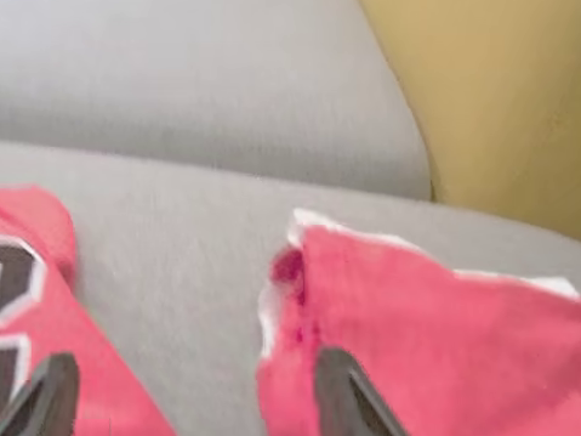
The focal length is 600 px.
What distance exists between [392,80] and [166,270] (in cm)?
52.3

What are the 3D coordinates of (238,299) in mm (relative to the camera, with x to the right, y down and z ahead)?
(-26, 41, 302)

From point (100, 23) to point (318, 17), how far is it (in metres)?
0.328

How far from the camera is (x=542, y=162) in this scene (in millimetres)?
567

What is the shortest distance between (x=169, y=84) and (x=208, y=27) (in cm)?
15.0

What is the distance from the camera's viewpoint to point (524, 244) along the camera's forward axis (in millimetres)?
464

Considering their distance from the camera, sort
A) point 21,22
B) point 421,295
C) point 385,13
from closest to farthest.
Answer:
1. point 421,295
2. point 21,22
3. point 385,13

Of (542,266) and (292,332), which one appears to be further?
(542,266)

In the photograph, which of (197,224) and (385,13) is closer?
(197,224)

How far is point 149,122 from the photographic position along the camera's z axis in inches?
22.41

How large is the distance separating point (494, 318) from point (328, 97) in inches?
17.22

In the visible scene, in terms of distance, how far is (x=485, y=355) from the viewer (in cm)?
24.5

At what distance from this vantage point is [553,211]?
58.1cm

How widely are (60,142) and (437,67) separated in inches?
17.11

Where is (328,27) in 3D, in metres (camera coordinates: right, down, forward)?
(0.044, -0.245, 0.855)

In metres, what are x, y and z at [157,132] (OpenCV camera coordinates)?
(-0.125, -0.079, 0.569)

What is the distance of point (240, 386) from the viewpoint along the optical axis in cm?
25.2

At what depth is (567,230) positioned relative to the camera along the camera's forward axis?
587 millimetres

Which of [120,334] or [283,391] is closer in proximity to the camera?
[283,391]

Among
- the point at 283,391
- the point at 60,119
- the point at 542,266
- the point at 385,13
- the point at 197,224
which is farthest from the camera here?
the point at 385,13

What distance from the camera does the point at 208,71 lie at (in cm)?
63.1

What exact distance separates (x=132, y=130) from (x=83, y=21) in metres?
0.181

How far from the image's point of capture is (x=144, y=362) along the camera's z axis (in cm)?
24.7
